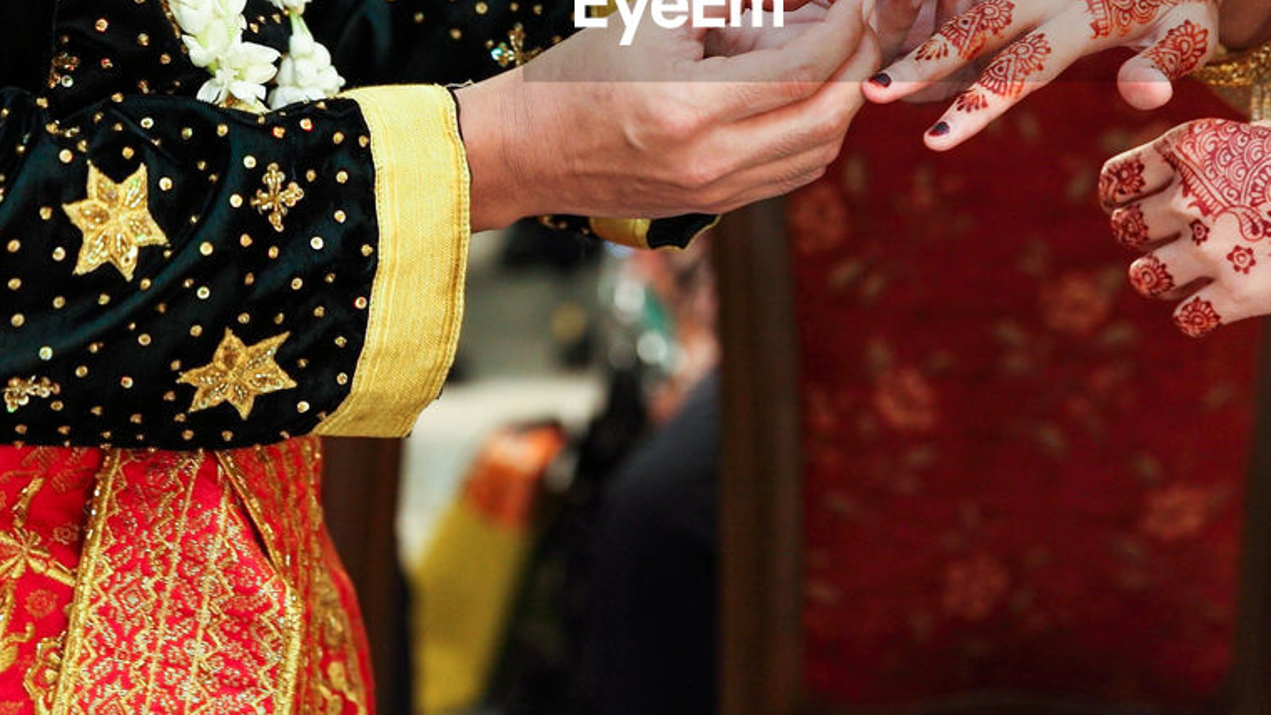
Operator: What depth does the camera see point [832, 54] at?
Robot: 113.8 cm.
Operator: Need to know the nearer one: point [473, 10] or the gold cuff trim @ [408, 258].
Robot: The gold cuff trim @ [408, 258].
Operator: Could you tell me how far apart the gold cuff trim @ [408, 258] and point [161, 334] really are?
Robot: 8.8 cm.
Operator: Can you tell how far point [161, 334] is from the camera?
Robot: 105.3 cm.
